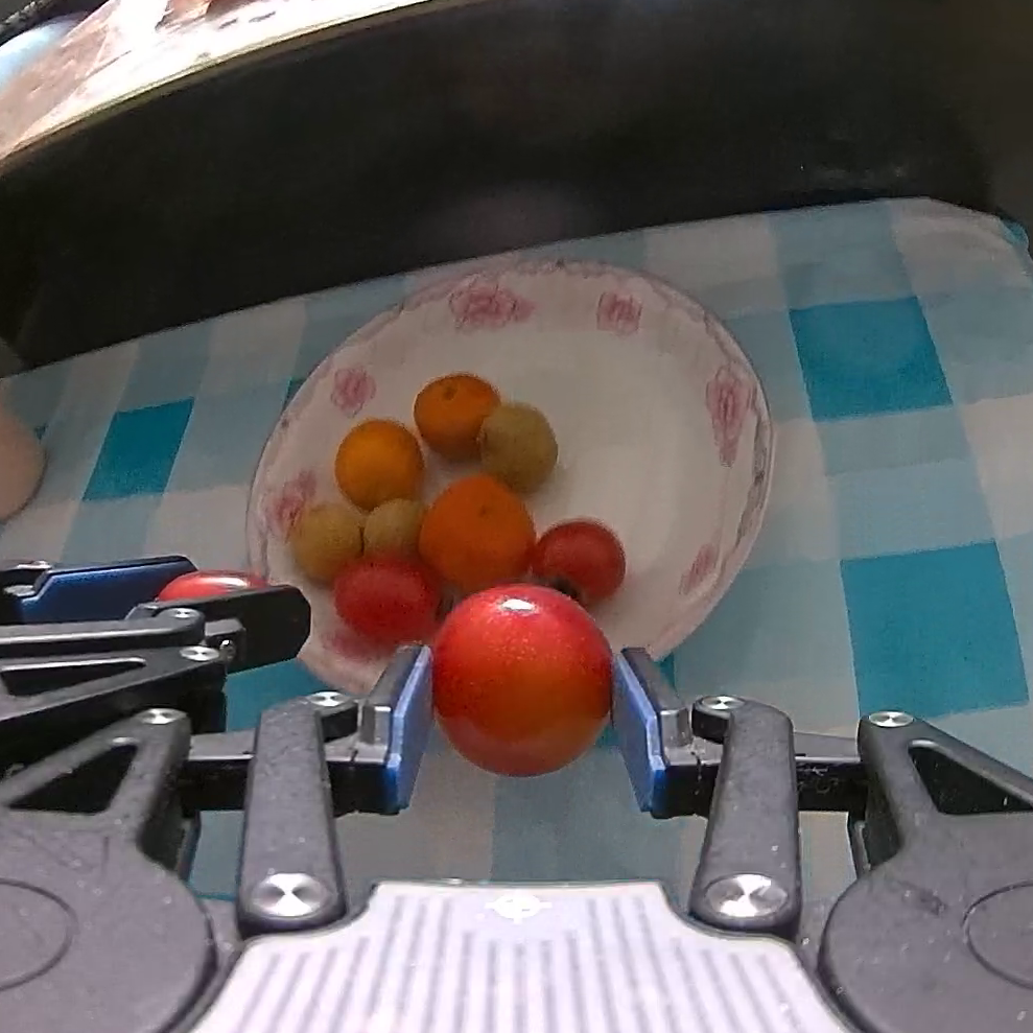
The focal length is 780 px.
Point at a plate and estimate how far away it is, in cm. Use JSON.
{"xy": [731, 396], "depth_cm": 25.1}
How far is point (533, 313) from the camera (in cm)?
30.9
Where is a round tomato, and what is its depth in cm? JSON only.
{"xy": [521, 680], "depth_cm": 13.6}
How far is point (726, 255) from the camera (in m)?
0.316
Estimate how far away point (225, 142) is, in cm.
29.4
